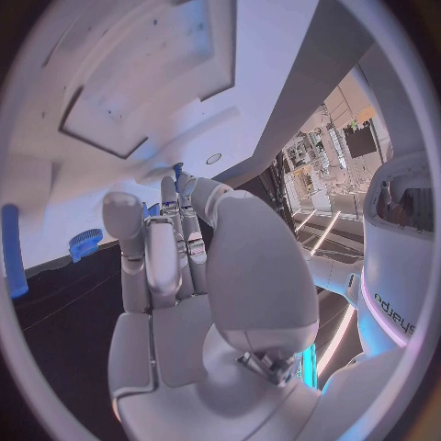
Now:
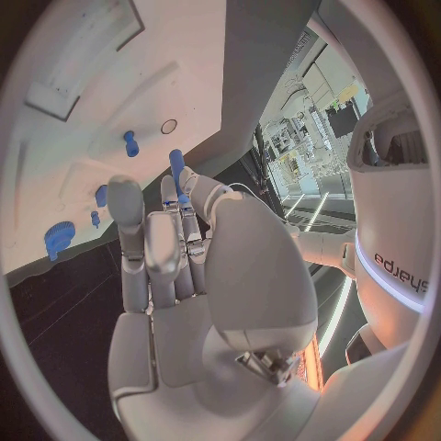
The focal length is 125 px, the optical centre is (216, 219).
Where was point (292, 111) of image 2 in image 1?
[310, 126]
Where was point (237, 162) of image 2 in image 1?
[256, 178]
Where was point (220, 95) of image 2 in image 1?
[261, 132]
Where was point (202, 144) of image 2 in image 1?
[233, 168]
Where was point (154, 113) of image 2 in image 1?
[205, 149]
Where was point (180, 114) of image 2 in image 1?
[226, 149]
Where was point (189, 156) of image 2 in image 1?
[218, 176]
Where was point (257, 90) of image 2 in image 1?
[291, 126]
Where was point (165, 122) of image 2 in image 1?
[212, 156]
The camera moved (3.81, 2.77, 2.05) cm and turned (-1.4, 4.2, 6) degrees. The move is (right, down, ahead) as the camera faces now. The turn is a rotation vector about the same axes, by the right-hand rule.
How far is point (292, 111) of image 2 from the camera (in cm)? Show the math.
Match in image 1: (310, 126)
Lens distortion: too large to triangulate
Depth ≈ 208.7 cm
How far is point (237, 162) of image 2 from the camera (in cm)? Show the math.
Match in image 1: (256, 178)
Lens distortion: too large to triangulate
Depth ≈ 65.2 cm
